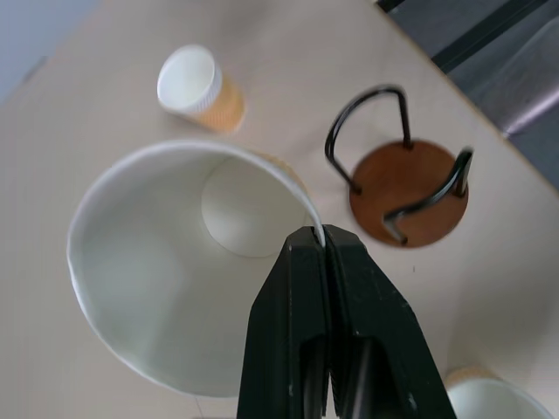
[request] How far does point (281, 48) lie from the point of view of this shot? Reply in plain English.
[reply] The camera is separated from point (281, 48) by 15.7in.
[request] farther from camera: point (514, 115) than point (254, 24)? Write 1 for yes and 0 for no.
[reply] 1
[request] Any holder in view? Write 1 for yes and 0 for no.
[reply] 1
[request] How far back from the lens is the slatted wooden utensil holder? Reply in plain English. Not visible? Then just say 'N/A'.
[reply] N/A
